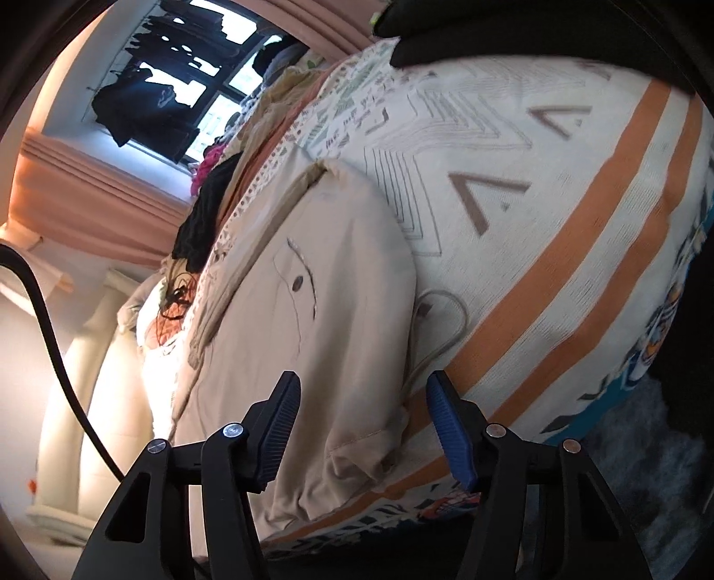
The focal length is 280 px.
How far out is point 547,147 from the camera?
0.098 m

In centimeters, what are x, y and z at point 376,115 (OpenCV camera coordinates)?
(1.7, -21.5, 25.4)

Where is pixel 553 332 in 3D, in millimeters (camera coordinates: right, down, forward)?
(74, 9, 86)

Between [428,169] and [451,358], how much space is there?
11.4 centimetres

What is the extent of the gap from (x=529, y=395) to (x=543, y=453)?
0.035m

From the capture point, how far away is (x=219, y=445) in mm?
67

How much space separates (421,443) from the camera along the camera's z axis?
0.108 meters

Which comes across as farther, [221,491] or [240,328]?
[240,328]

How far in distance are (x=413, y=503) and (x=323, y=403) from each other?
3.59 inches

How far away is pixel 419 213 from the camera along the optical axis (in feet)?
0.463

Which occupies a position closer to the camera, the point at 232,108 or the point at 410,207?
the point at 410,207

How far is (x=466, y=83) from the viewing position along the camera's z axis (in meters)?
0.160

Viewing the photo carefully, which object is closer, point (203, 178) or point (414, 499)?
point (414, 499)

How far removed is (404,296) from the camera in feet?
0.382

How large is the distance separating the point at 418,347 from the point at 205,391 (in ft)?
0.974

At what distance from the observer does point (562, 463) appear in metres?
0.053

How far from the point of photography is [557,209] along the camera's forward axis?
9.0cm

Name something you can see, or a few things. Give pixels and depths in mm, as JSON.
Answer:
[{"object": "loose drawstring", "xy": [440, 330], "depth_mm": 113}]
